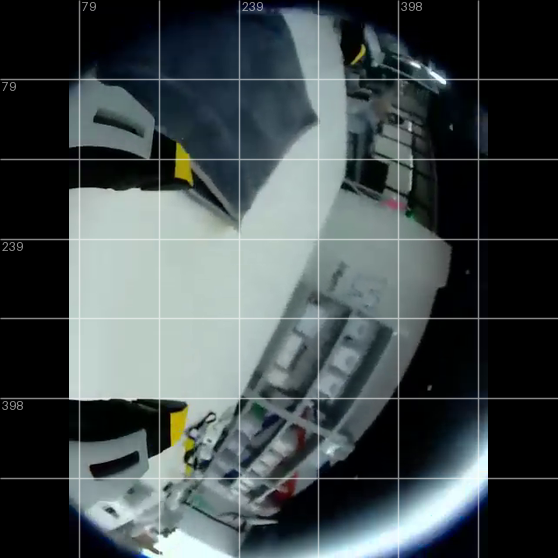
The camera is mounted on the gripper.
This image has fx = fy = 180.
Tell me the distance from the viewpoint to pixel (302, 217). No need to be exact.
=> 578 mm
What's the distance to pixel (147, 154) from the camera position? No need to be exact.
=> 102 mm
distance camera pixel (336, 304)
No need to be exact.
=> 2459 mm
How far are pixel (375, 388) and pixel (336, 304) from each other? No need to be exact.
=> 1455 mm
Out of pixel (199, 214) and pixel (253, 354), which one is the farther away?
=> pixel (253, 354)
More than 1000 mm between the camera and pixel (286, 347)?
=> yes
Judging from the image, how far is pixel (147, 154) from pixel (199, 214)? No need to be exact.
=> 114 mm
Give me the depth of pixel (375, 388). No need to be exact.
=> 2158 mm
